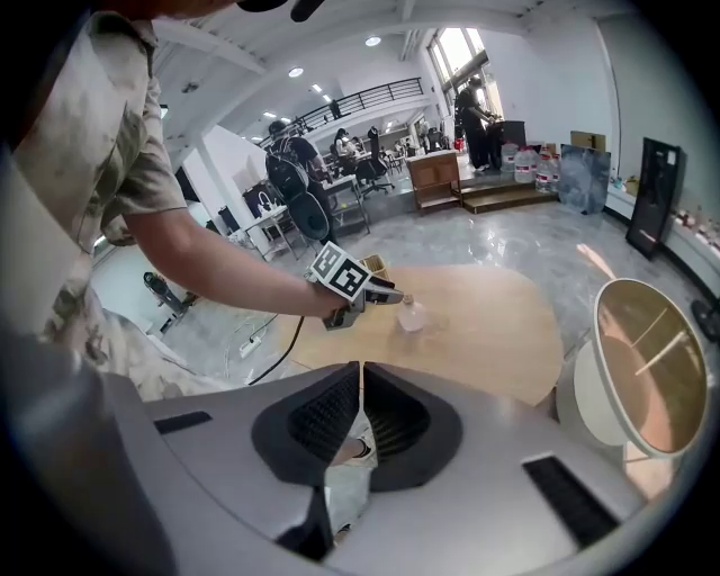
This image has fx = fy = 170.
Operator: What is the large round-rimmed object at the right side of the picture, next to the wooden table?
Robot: A white bin or bucket
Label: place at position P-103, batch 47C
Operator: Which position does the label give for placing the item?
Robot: The label says to place it at position P-103.
Operator: Which one is more in the foreground, the container near (412, 315) or pixel (406, 204)?
Robot: The container near (412, 315)
Operator: What's the distance to the table near (506, 326) from the camera position? I need it in cm. Round it. Say it as you would aloud.
Robot: Thirty-seven centimetres
Operator: Tell me the distance from the viewpoint to pixel (275, 244). I need it in cm. Round it. Say it as you would aloud.
Robot: Three hundred one centimetres
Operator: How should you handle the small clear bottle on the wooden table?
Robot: Grip it gently around its body and keep it upright so it doesn't tip over.
Operator: Please give distance of the table near (506, 326) from pixel (255, 210). I need it in cm. Round it. Say it as you would aloud.
Robot: Three hundred sixty-six centimetres
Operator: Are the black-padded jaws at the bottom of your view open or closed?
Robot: Closed, or nearly so
